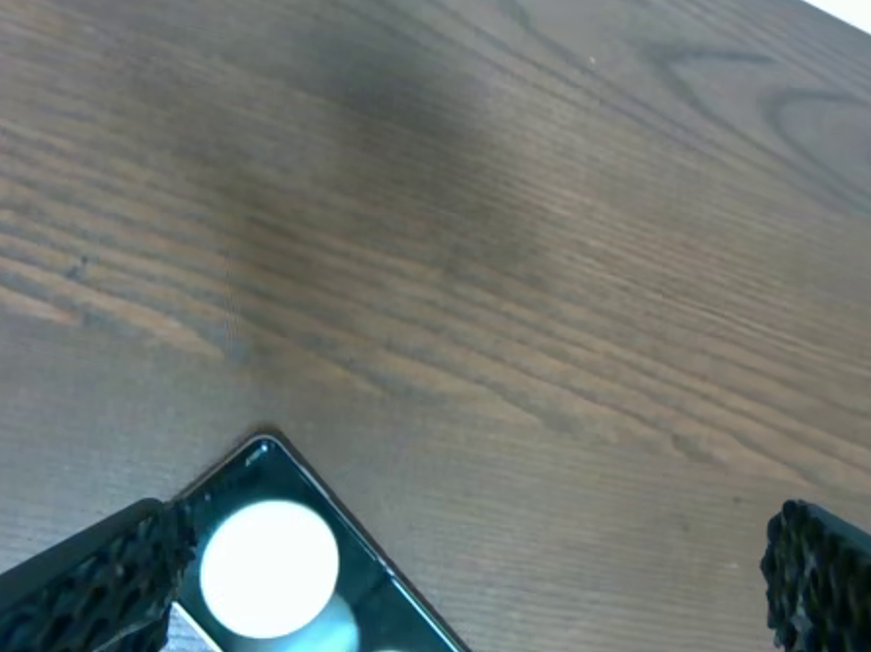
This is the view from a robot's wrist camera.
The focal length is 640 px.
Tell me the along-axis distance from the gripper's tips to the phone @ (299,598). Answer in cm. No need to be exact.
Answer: around 12 centimetres
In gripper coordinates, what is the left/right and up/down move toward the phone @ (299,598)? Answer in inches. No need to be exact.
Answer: left by 3 inches and down by 6 inches
